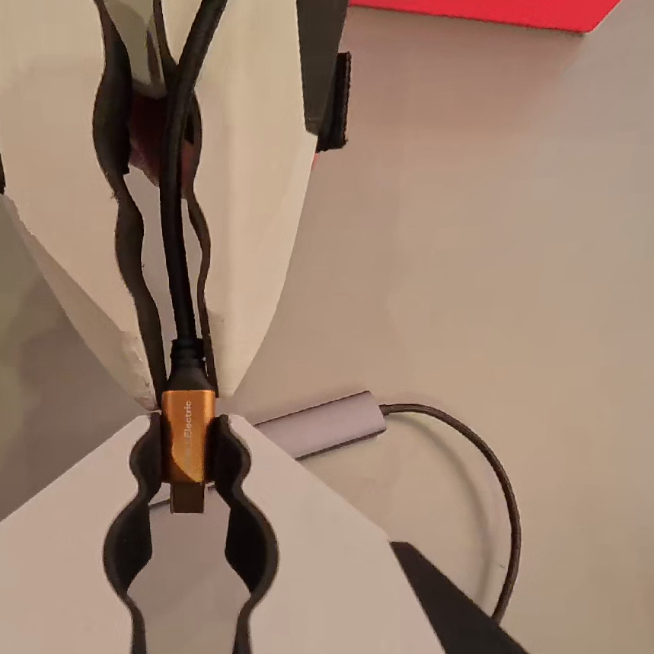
Input: Depth comparison between the orange metal plug at 186,448 and the grey hub at 329,426: which is farther?
Output: the grey hub
Input: How much distance separates the camera from point 637,198?
Output: approx. 44.7 cm
Input: Find the distance between the grey table at 566,266 and the camera.
Output: approx. 39.9 cm
Input: Distance from the grey hub at 329,426 to point 397,382?
Output: approx. 5.0 cm
Input: Work out how far point 397,382 is from the camera's viewpoint.
Output: approx. 32.1 cm
